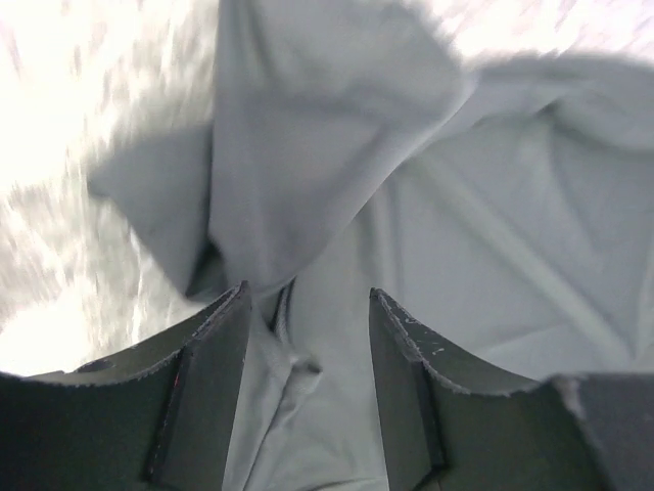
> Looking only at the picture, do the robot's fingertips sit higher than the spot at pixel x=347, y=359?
Yep.
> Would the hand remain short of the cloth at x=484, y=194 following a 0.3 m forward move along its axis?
Nope.
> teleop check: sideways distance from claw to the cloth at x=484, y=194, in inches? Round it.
5 in right.
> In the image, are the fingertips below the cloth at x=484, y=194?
Yep.
